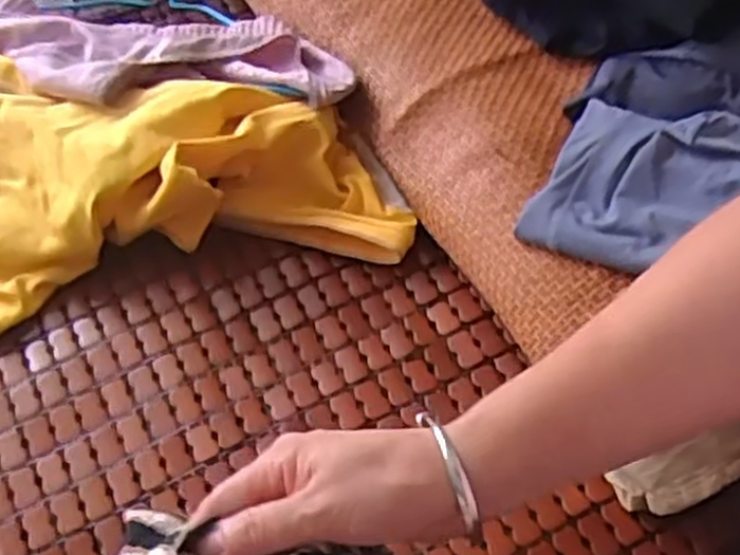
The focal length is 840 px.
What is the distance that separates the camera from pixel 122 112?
24.42 inches

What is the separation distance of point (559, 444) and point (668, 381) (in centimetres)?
5.4

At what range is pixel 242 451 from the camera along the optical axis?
0.520 meters

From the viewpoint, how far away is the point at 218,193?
1.931 feet

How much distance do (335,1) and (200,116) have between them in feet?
0.473

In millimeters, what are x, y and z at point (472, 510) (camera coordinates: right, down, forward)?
(45, 102, 356)

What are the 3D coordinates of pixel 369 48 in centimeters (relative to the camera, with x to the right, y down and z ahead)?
(0.2, -16.3, 64.4)

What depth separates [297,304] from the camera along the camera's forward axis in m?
0.584

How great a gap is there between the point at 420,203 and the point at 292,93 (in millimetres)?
124

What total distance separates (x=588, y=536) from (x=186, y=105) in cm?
39.0

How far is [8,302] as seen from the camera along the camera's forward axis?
23.06 inches

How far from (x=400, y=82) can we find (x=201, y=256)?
0.184 meters

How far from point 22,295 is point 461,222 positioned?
0.300 m

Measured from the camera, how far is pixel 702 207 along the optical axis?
1.620 feet

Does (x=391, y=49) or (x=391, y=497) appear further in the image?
(x=391, y=49)

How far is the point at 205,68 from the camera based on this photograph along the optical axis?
25.28 inches

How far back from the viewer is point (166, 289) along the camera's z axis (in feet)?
1.958

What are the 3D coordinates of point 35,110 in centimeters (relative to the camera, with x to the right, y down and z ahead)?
(-23.2, -11.2, 62.6)

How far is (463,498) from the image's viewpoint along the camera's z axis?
1.169 feet

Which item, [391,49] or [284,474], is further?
[391,49]
